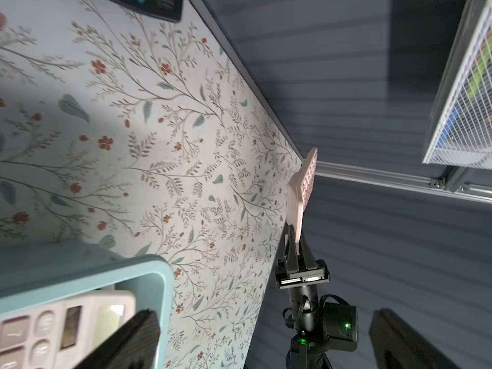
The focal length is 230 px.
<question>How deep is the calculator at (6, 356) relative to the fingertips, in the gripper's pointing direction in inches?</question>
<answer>1.2 in</answer>
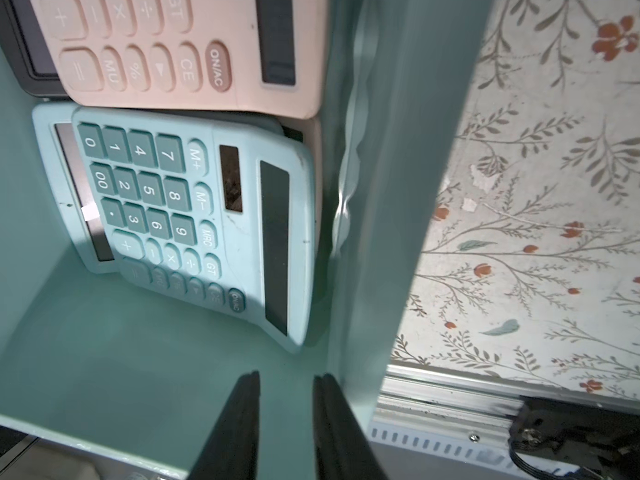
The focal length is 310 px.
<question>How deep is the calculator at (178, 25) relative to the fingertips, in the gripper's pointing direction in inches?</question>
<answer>3.3 in</answer>
